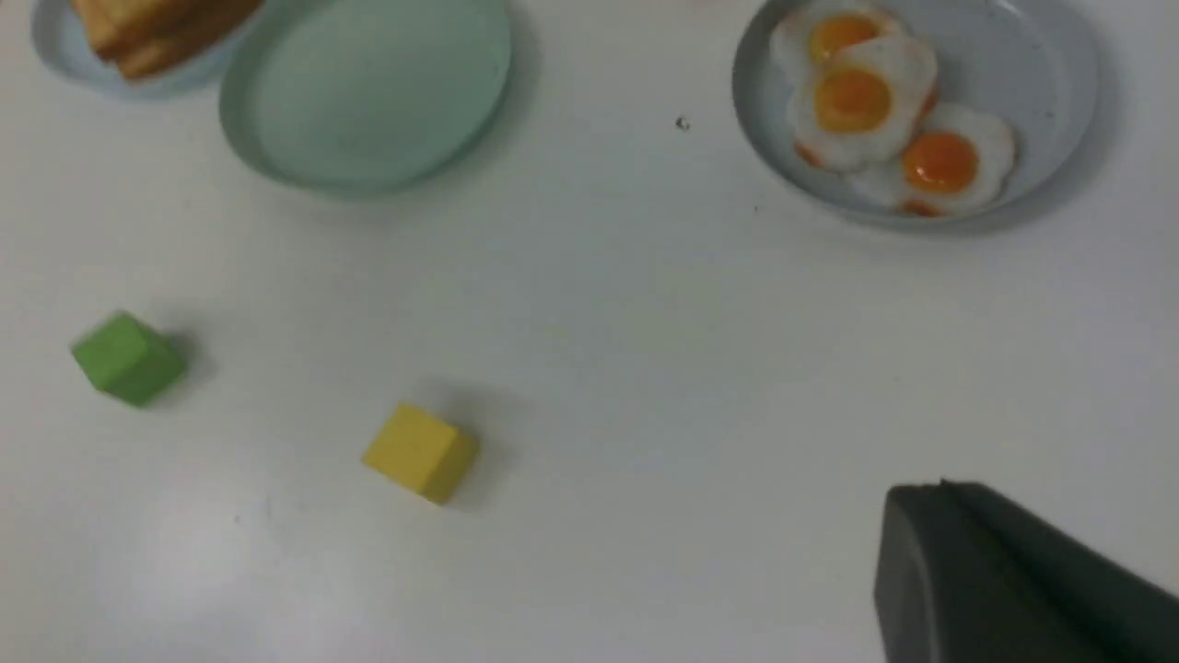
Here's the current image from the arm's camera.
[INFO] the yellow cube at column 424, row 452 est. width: 0.045 meters
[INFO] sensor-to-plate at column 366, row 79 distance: 0.532 meters
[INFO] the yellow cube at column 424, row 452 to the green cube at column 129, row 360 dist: 0.172 meters
